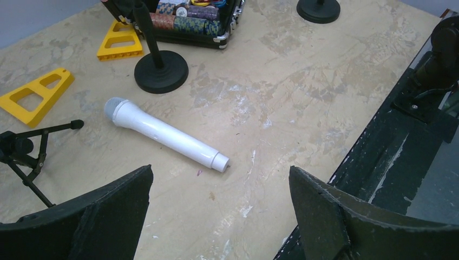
Report the depth value at the tripod stand seen at (16, 144). Reply in plain English.
Roughly 0.304m from the viewpoint.
Compared with the jaws, is the tripod stand seen at (16, 144) on the left or the right? Reply in plain English.
It's left for the tripod stand seen at (16, 144).
